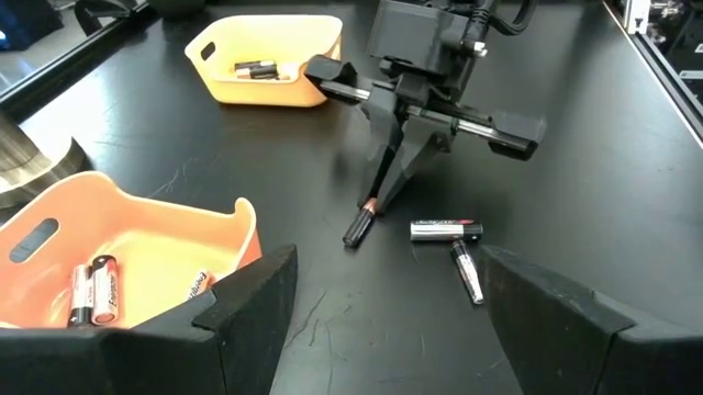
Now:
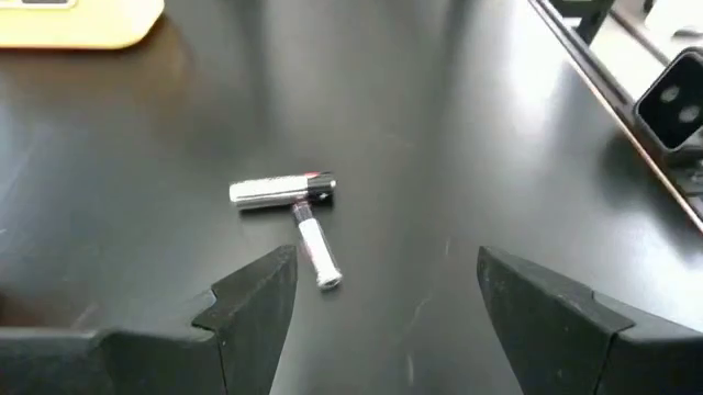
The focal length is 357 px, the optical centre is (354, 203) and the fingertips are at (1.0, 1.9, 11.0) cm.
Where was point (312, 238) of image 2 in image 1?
[467, 268]
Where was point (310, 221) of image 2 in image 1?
[465, 255]
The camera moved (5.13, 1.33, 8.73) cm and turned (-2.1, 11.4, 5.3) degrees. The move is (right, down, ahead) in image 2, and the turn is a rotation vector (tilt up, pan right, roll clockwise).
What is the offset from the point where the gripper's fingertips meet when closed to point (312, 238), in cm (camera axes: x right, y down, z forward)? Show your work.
In image 1: (467, 268)
Lens distortion: small
With the camera's turn undone = (467, 268) rotated by (2.1, -11.4, -5.3) degrees = (397, 245)
Parallax in x = 397 - 312 = 85 px
Pixels from centre = 397 - 354 = 43 px
Depth = (focal length * move right - pixels from centre * move ahead) / parallax = (357 * 5.13 - 43 * 8.73) / 85 = (1831.41 - 375.39) / 85 = 1456.02 / 85 = 17.1 cm
Right of the camera = (x - centre x) * depth / focal length = (312 - 354) * 17.1 / 357 = -2.0 cm
Down from the camera = (y - centre y) * depth / focal length = (238 - 203) * 17.1 / 357 = 1.7 cm
Offset = (right, down, depth) - fingertips = (-2.0, 1.7, 17.1) - (1.0, 1.9, 11.0) = (-3.0, -0.2, 6.1) cm
Between the fingers? no
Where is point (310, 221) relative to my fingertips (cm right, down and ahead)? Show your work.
In image 1: (465, 255)
Lens distortion: small
With the camera's turn undone = (465, 255) rotated by (2.1, -11.4, -5.3) degrees = (394, 233)
Parallax in x = 394 - 310 = 84 px
Pixels from centre = 394 - 354 = 40 px
Depth = (focal length * move right - pixels from centre * move ahead) / parallax = (357 * 5.13 - 40 * 8.73) / 84 = (1831.41 - 349.2) / 84 = 1482.21 / 84 = 17.6 cm
Right of the camera = (x - centre x) * depth / focal length = (310 - 354) * 17.6 / 357 = -2.2 cm
Down from the camera = (y - centre y) * depth / focal length = (221 - 203) * 17.6 / 357 = 0.9 cm
Offset = (right, down, depth) - fingertips = (-2.2, 0.9, 17.6) - (1.0, 1.9, 11.0) = (-3.2, -1.0, 6.6) cm
Between the fingers? no
